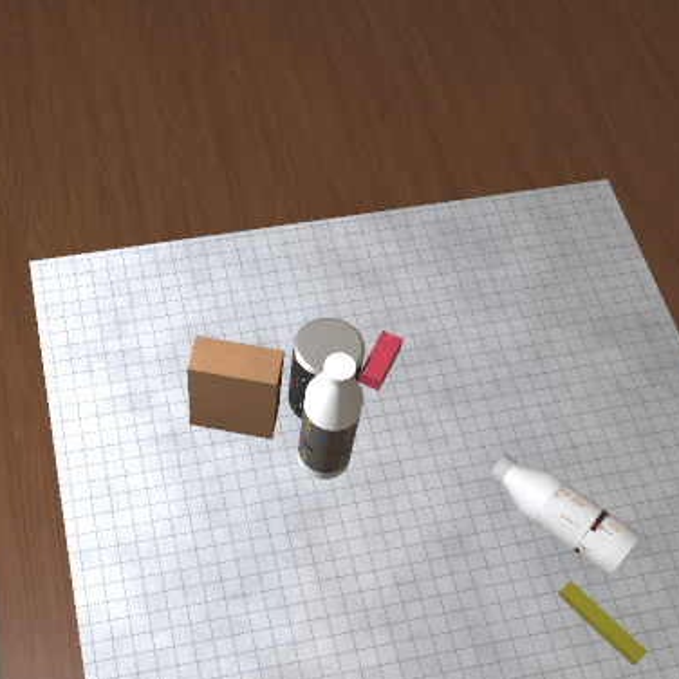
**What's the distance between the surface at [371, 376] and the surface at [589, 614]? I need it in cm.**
Around 34.1 centimetres

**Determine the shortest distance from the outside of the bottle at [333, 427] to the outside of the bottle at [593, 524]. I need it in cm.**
Around 14.7 centimetres

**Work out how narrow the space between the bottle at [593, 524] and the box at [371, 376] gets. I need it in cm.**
Around 15.8 centimetres

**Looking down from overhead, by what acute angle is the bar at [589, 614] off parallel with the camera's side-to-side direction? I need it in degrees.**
Around 46°

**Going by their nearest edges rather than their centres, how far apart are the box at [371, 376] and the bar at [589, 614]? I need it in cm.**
Around 29.3 centimetres

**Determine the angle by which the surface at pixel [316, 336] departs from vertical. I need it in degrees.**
Around 90°

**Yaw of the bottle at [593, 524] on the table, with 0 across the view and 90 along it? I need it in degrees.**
Around 38°

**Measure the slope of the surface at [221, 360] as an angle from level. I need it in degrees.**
Around 0°

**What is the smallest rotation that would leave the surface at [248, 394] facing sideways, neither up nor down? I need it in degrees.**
Around 0°

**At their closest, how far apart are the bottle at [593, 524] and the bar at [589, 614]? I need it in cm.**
Around 2.8 centimetres

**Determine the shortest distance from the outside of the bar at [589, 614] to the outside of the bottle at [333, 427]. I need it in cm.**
Around 25.4 centimetres

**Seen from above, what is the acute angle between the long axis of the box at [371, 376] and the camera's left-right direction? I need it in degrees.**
Around 65°

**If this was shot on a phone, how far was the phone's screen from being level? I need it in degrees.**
Around 34°

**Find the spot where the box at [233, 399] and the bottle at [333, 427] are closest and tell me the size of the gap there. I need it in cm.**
Around 3.0 centimetres

